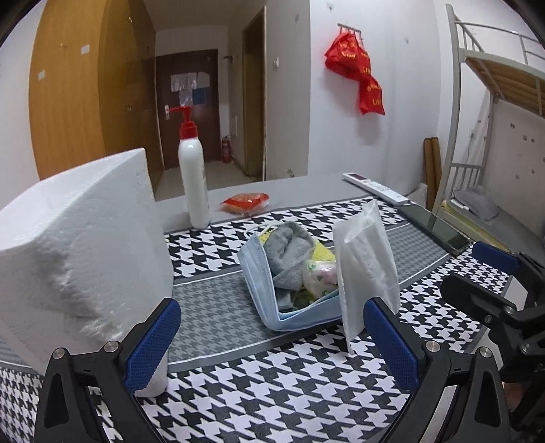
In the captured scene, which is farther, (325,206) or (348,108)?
(348,108)

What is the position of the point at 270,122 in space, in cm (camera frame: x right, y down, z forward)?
(-1.4, -89.9, 185.6)

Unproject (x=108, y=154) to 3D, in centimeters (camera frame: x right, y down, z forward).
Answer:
(-101.5, -43.7, 104.5)

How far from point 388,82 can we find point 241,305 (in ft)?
6.098

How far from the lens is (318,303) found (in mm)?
168

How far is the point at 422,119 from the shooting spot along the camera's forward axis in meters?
1.593

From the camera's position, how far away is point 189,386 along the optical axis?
0.137 m

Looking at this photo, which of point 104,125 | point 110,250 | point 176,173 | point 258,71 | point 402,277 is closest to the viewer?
point 110,250

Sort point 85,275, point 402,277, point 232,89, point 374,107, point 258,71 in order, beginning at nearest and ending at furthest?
point 85,275 < point 402,277 < point 374,107 < point 258,71 < point 232,89

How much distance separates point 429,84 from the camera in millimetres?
1427

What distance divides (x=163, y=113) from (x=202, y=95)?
2.308 feet

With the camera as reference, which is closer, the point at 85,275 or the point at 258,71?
the point at 85,275

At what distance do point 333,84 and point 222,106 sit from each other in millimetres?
2691

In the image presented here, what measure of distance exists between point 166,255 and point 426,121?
2.377m

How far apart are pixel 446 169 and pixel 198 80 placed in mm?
3604

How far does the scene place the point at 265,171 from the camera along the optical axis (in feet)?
7.367

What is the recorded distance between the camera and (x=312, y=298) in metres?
0.228

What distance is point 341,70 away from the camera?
1.105m

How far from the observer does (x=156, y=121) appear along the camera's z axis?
2.958 meters

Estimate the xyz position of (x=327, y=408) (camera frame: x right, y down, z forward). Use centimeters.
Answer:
(4.4, 14.5, 12.2)

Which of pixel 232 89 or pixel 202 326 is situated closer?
pixel 202 326

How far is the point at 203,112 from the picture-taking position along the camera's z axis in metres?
3.270

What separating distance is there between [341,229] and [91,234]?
163mm
